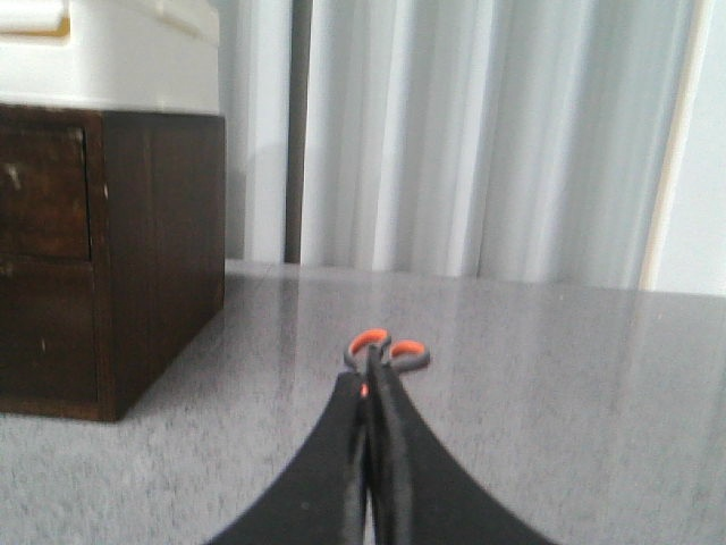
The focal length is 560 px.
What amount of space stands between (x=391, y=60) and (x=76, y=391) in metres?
0.555

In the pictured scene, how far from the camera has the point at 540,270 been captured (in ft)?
2.686

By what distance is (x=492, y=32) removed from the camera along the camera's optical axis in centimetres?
72.4

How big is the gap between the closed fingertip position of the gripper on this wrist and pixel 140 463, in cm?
29.1

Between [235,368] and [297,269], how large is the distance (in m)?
0.324

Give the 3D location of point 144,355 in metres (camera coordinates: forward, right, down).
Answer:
(0.431, -0.165, 0.074)

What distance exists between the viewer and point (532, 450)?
1.307 feet

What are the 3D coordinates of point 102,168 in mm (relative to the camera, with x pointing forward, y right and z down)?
(349, -159, -56)

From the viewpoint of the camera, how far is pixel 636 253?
0.811m

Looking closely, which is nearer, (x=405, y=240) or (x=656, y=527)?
(x=656, y=527)

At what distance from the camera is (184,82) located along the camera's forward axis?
0.479 m

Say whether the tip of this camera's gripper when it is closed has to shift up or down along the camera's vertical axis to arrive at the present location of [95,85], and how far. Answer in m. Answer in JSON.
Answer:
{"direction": "up", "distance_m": 0.140}

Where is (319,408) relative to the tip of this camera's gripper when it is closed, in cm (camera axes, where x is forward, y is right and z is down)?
(31.7, -3.4, 8.3)

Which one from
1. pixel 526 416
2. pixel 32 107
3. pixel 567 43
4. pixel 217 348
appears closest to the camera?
pixel 32 107

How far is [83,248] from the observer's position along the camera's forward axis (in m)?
0.361

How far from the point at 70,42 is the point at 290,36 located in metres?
0.456

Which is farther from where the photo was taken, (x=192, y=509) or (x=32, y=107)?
(x=32, y=107)

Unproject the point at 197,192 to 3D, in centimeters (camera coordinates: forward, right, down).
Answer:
(51.8, -14.9, -6.2)

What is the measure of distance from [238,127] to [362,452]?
74.8 centimetres

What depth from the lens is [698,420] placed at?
0.457m

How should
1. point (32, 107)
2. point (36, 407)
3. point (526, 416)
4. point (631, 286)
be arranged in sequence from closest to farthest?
point (32, 107) < point (36, 407) < point (526, 416) < point (631, 286)

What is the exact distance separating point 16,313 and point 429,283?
1.713ft

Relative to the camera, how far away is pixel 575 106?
2.481ft

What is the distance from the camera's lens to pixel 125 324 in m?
0.394

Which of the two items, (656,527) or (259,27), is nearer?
(656,527)

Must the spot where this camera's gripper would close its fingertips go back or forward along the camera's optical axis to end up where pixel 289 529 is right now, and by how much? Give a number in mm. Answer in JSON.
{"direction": "back", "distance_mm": 53}

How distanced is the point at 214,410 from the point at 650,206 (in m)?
0.663
